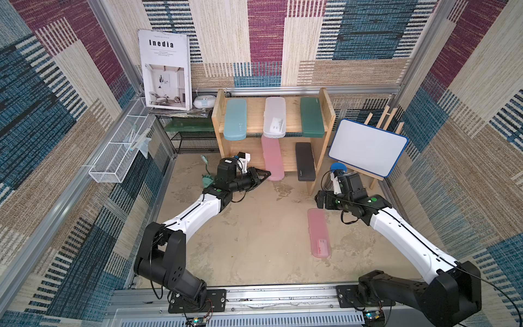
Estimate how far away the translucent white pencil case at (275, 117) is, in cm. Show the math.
Physical span ≈ 7.6 cm
Endpoints: (264, 117), (286, 117)
Span in pixels = 286 − 264 = 22 px
Focal length ≈ 210 px
Distance from the camera = focal length × physical span ÷ span in pixels = 210 × 7.6 ÷ 22 = 72.5 cm
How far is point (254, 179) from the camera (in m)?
0.732
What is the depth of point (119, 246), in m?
0.808
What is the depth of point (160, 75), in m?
0.796
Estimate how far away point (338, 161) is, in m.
1.066
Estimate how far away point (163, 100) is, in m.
0.829
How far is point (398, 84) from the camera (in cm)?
95.1
